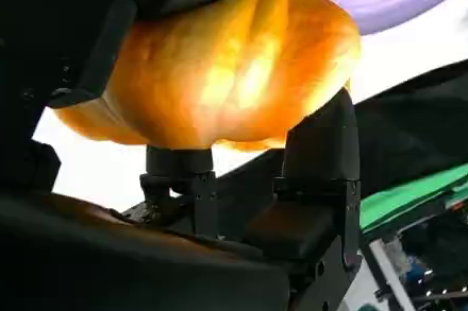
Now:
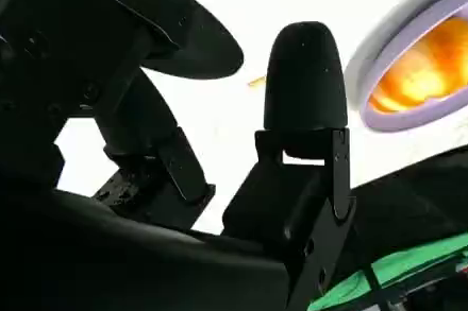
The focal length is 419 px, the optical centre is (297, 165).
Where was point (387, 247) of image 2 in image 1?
[369, 188]
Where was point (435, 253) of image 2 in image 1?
[422, 190]
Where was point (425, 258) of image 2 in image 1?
[412, 196]
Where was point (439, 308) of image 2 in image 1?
[433, 243]
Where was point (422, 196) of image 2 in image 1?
[405, 131]
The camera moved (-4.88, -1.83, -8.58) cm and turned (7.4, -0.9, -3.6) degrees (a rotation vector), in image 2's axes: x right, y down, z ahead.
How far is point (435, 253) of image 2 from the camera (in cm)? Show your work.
Match in image 1: (422, 190)
Lens distortion: small
Without the rotation = (422, 190) rotated by (-7.4, 0.9, 3.6) degrees = (428, 254)
Disparity in x = 428 - 435 = -7 px, too small to triangulate
Estimated depth ~ 108.3 cm
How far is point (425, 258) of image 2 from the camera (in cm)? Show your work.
Match in image 1: (412, 196)
Lens distortion: small
Without the rotation = (412, 196) rotated by (-7.4, 0.9, 3.6) degrees = (417, 259)
Disparity in x = 417 - 425 = -8 px, too small to triangulate
Estimated depth ~ 109.2 cm
